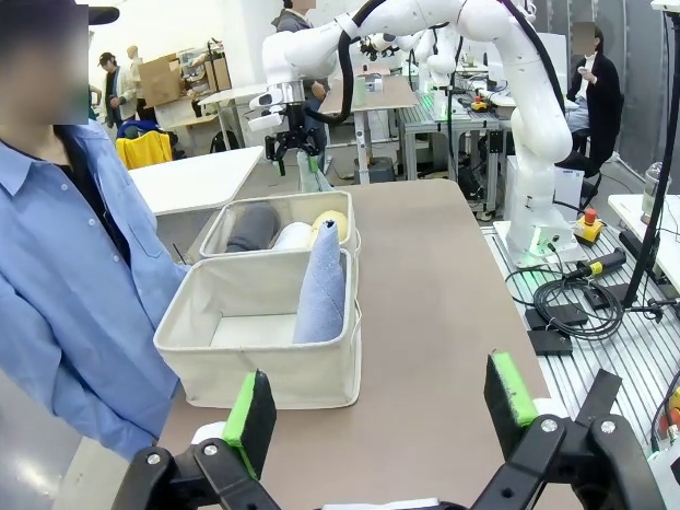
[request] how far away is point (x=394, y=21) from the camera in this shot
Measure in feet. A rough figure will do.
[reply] 2
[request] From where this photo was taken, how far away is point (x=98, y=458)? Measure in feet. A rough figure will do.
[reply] 4
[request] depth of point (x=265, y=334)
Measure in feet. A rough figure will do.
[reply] 2
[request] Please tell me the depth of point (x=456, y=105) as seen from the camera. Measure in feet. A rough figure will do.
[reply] 9
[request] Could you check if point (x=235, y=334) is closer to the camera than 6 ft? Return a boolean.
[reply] True
